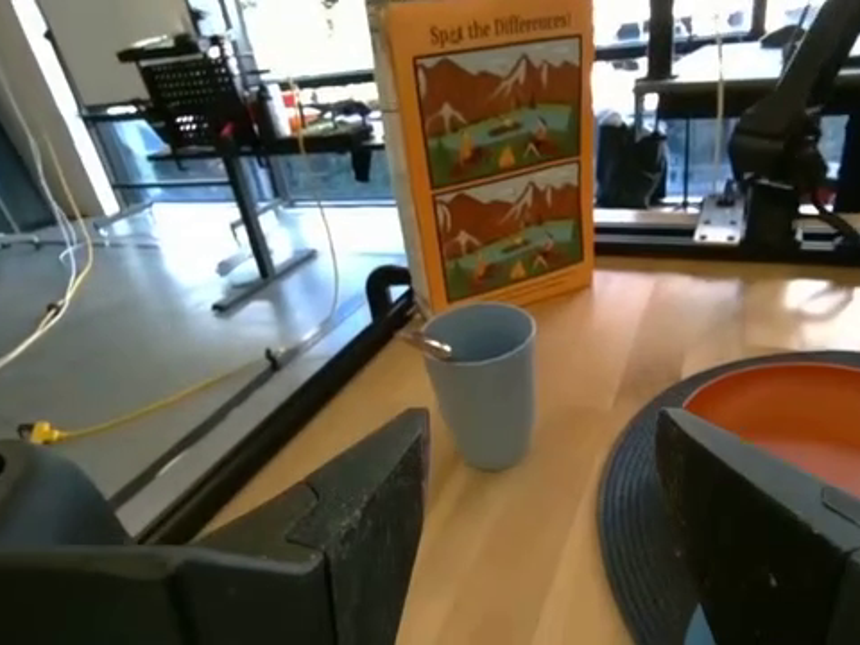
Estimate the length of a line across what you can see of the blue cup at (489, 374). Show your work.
True size ≈ 11.5 cm
Edges: (463, 308), (523, 456)
Apparent size = sqrt((523 - 463)^2 + (456 - 308)^2) = 160 px
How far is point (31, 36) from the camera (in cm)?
381.6
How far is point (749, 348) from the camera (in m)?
0.521
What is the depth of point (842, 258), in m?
0.639
